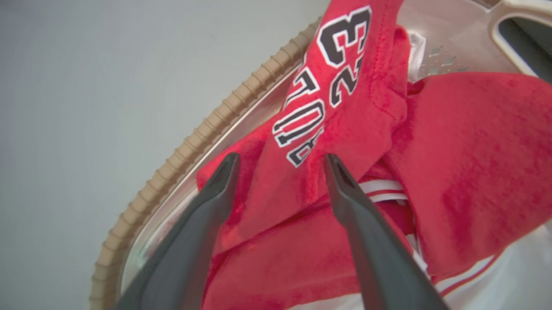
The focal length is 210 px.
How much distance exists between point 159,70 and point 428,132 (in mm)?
311

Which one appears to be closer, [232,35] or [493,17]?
[493,17]

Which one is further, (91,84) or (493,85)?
(91,84)

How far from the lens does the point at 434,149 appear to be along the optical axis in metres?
0.131

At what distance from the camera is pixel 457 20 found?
0.462 feet

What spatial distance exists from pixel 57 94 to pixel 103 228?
0.195 m

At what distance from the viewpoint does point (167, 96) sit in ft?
0.897

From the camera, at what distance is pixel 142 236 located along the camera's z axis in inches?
5.10

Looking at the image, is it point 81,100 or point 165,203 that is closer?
point 165,203

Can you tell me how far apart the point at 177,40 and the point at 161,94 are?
78 mm

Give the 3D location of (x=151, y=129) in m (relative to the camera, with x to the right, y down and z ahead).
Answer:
(-0.165, -0.045, 0.271)

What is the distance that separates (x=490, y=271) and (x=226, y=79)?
32.3 cm

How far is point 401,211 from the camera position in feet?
0.436

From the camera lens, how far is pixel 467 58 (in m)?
0.154

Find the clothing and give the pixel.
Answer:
[465, 151]

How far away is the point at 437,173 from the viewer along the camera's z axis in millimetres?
129

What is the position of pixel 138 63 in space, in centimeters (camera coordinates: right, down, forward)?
(-18.6, -13.6, 27.3)

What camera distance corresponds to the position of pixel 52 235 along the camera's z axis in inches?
10.29
